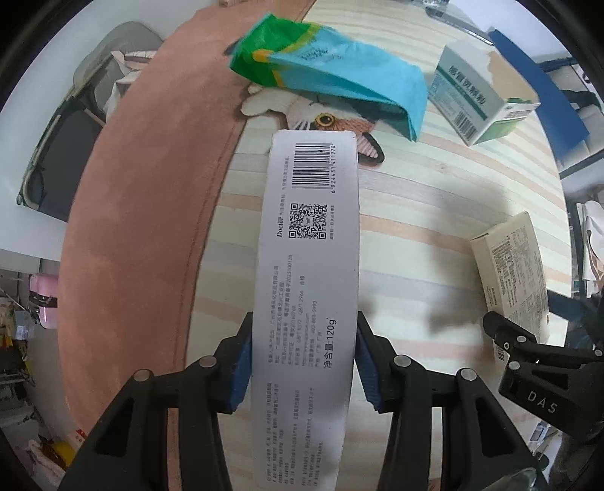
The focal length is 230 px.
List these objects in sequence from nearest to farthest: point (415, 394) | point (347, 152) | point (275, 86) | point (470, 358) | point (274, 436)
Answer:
point (415, 394)
point (274, 436)
point (347, 152)
point (470, 358)
point (275, 86)

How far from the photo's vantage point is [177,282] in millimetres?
204

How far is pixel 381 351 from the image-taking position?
3.12 inches

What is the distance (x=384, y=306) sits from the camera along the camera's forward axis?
0.618 ft

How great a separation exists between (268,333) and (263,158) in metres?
0.188

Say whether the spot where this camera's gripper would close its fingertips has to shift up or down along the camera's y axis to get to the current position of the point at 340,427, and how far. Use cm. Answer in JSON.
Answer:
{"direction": "down", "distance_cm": 4.2}

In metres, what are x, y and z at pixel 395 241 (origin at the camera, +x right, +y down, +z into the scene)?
(0.081, -0.014, 0.197)

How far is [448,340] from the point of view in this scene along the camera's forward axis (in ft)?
0.580

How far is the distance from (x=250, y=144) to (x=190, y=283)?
0.158 metres

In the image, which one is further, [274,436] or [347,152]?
[347,152]

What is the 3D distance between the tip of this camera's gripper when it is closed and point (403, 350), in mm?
111

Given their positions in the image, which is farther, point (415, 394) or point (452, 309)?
point (452, 309)

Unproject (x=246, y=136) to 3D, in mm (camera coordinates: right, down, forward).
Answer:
(-65, -133, 229)

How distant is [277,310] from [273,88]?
0.278m

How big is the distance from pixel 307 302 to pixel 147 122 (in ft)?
1.215

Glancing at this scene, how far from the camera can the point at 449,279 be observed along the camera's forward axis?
7.36 inches

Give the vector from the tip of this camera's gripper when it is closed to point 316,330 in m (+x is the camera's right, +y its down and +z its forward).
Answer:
(0.005, -0.005, -0.039)

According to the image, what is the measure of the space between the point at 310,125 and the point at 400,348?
237 millimetres

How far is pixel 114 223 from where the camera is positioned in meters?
0.225

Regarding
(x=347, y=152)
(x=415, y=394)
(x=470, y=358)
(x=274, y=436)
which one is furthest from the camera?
(x=470, y=358)

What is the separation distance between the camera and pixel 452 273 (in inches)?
7.37

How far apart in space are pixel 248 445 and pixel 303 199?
0.232 m

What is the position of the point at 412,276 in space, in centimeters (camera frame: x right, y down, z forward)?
(9.5, 1.7, 19.1)

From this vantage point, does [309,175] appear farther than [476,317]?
No

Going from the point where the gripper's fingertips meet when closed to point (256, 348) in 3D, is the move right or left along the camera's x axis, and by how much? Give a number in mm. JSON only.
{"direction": "left", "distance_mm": 20}

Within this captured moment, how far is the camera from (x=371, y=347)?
3.24 inches

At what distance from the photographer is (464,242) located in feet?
0.624
